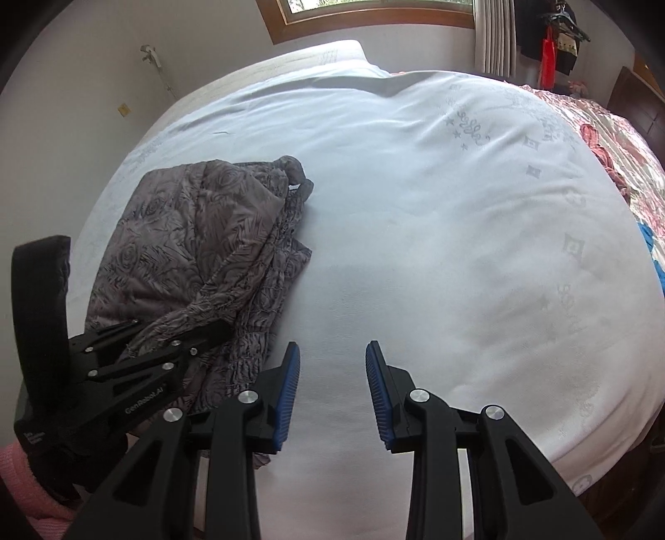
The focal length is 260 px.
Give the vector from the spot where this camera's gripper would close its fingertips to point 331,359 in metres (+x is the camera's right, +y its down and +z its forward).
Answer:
(0.000, 0.034, 0.095)

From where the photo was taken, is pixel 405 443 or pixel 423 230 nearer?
pixel 405 443

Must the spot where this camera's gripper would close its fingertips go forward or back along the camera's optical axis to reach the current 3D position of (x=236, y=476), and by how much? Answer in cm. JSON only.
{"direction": "back", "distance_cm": 8.5}

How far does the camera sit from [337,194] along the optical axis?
0.30 metres

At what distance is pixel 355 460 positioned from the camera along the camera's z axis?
178 mm

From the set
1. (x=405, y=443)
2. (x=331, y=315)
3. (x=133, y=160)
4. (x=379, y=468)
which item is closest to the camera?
(x=405, y=443)

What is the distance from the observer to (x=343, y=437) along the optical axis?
0.625 feet

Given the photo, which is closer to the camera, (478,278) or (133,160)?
(478,278)

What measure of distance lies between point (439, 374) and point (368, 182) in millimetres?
238

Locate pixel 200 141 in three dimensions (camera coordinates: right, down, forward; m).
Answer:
(-0.330, -0.357, 0.520)

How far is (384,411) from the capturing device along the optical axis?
80mm

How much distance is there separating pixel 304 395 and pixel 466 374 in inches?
5.78

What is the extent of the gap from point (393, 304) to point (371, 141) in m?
0.26

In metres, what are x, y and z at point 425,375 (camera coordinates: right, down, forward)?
(0.082, 0.082, 0.201)

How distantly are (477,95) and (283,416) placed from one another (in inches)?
20.02

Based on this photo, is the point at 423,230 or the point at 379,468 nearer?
the point at 379,468

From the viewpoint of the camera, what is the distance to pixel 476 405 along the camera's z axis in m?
0.17

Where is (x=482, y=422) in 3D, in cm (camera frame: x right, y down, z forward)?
(5.0, 4.6, 6.4)

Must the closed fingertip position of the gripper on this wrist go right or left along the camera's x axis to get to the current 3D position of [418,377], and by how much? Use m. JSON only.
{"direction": "right", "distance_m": 0.075}

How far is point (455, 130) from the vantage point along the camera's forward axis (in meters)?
0.31

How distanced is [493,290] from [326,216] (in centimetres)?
19.7

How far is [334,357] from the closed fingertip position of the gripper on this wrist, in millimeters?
100

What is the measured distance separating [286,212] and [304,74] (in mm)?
573

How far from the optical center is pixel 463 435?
0.211 ft

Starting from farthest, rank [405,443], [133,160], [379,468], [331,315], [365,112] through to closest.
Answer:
[133,160] > [365,112] > [331,315] > [379,468] > [405,443]

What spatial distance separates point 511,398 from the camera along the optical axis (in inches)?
6.53

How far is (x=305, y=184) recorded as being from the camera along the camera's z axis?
276 millimetres
